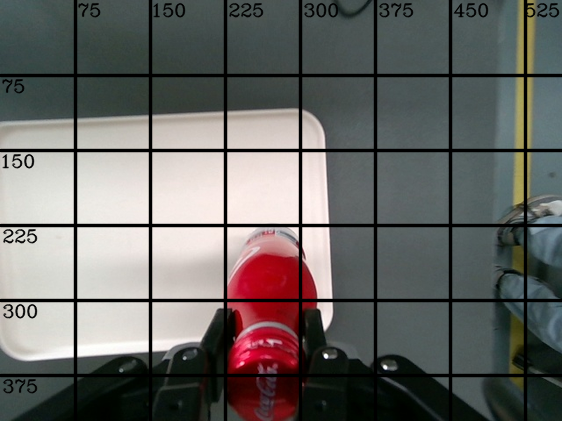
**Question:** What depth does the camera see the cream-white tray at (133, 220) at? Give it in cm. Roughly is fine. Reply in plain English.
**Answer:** The estimated depth of the cream-white tray at (133, 220) from the camera is 39 cm.

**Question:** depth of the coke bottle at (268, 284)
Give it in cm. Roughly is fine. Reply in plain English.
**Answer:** The coke bottle at (268, 284) is at a depth of 16 cm.

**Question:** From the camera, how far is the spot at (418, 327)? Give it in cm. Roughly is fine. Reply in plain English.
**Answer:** The distance from the camera to the spot at (418, 327) is 42 cm.

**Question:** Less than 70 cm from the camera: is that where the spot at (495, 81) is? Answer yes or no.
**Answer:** Yes.

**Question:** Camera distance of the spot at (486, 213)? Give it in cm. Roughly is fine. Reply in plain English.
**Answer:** The camera is separated from the spot at (486, 213) by 42 cm.

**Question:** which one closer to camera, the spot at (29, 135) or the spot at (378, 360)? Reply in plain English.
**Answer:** The spot at (29, 135) and the spot at (378, 360) differ in depth, and the closer of them is the spot at (378, 360).

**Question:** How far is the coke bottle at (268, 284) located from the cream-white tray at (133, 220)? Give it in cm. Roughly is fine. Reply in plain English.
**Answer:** Between the coke bottle at (268, 284) and the cream-white tray at (133, 220), the distance is 29 cm.

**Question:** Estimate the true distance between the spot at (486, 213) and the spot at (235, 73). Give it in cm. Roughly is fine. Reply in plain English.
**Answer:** The distance of the spot at (486, 213) from the spot at (235, 73) is about 35 cm.

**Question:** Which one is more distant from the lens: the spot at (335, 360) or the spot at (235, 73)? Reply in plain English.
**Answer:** Comparing the spot at (235, 73) and the spot at (335, 360), the more distant object is the spot at (235, 73).

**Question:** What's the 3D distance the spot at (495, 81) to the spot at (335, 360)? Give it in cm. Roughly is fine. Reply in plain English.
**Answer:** In the real scene, the spot at (495, 81) and the spot at (335, 360) are separated by 45 cm, point to point.

